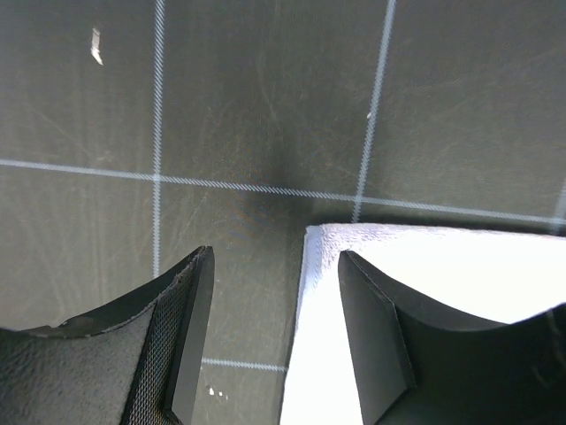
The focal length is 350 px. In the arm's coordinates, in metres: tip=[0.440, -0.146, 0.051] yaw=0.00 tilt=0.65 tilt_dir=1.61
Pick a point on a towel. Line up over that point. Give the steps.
Towel: pixel (500, 276)
Where the gripper would land: (278, 233)
Gap right in the picture ≈ 0.119 m
Gap up in the picture ≈ -0.023 m
Picture right, in the arm's axes = (cos(yaw), sin(yaw)) = (cos(0.00), sin(0.00)) = (1.000, 0.000)
Picture up, in the arm's axes = (-sin(yaw), cos(yaw)) = (0.000, 1.000)
Move = gap right × picture right + gap up × picture up = 0.119 × (1.000, 0.000) + (-0.023) × (0.000, 1.000) = (0.119, -0.023) m
Target = tip + move = (0.440, -0.146) + (0.119, -0.023) = (0.559, -0.169) m
Length of the move = √(0.119² + (-0.023)²) = 0.121 m
Lined up to begin with (within 0.02 m)? 0.121 ≥ 0.02, so no
